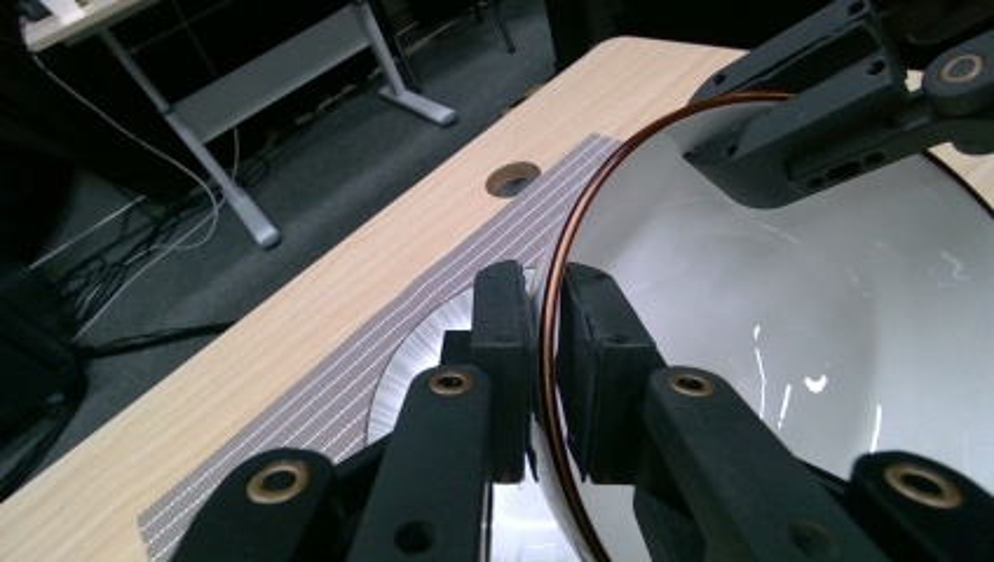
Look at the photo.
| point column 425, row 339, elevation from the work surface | 1.6 cm. |
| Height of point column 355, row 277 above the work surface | 0.0 cm. |
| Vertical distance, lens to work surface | 23.2 cm. |
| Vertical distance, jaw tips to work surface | 15.0 cm. |
